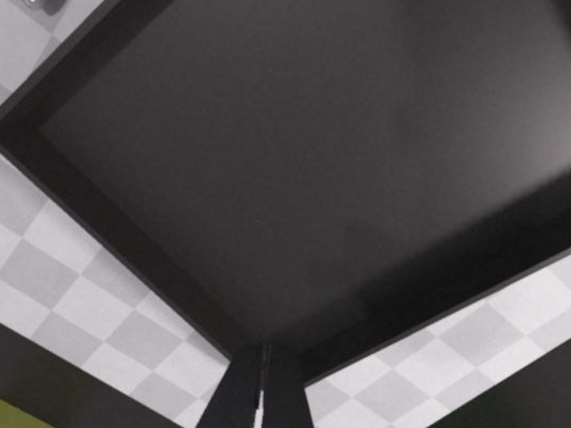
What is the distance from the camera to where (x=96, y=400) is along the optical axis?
1.726 meters

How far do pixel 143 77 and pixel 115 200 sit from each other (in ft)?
0.292

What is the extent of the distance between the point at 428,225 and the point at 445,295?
4.9 cm

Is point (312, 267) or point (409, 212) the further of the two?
point (312, 267)

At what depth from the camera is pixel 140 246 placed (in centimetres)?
30.1

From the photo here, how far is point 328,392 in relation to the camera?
378mm

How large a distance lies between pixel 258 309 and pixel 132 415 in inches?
66.42

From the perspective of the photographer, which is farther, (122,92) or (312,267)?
(312,267)

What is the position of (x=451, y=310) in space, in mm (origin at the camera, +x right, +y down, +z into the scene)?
(109, 64, 281)

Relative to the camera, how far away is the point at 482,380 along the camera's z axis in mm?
357

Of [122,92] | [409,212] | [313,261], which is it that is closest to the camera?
[122,92]

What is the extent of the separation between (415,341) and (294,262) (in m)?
0.122

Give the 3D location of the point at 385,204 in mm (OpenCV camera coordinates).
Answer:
(67, -6, 285)

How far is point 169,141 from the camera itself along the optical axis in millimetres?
278

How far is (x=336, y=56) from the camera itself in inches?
9.59

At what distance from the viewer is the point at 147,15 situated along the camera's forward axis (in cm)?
24.3

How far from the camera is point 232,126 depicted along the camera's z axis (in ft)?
0.883
